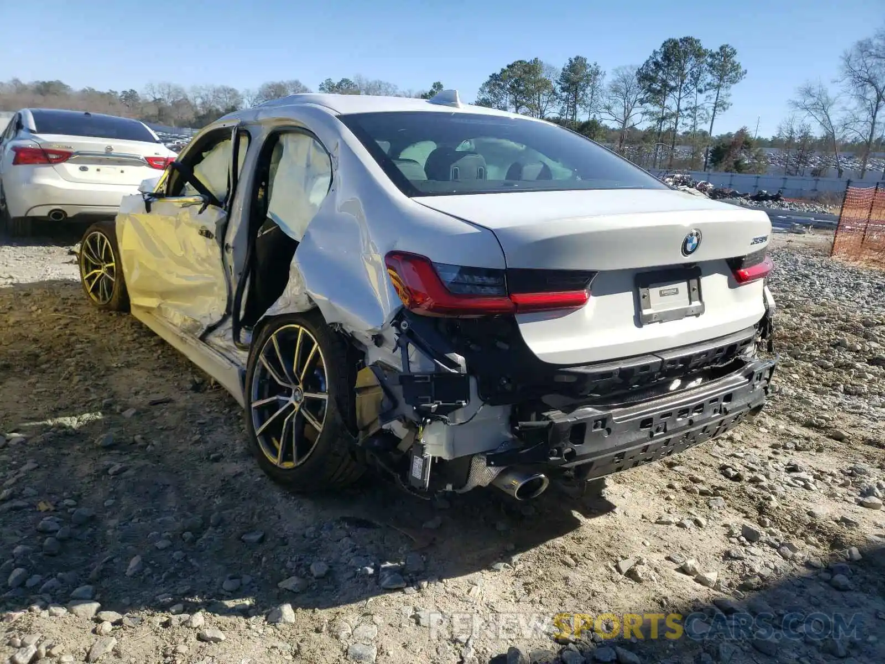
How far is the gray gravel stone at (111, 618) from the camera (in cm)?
228.7
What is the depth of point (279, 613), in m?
2.35
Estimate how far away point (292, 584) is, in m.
2.51
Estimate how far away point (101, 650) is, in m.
2.16
